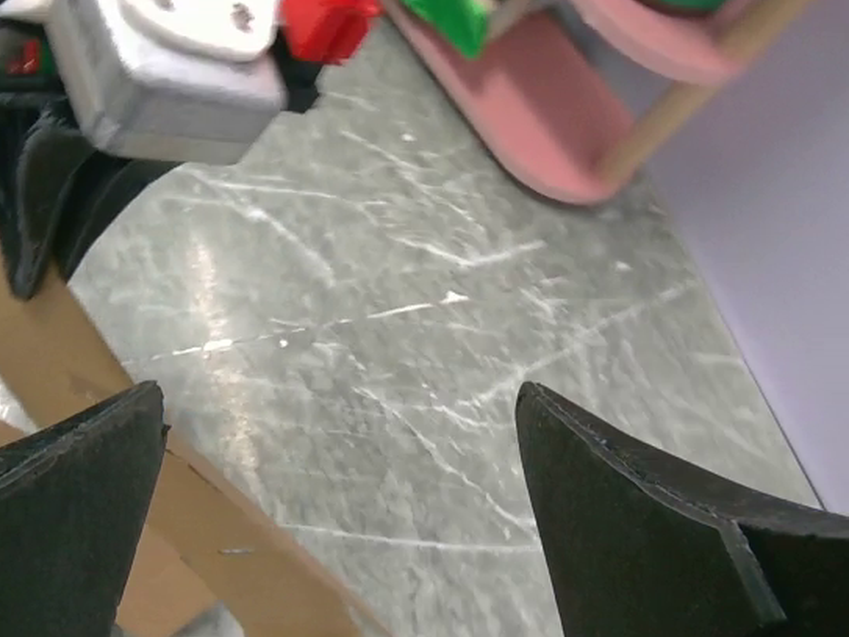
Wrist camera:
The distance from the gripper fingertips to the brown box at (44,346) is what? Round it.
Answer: roughly 7in
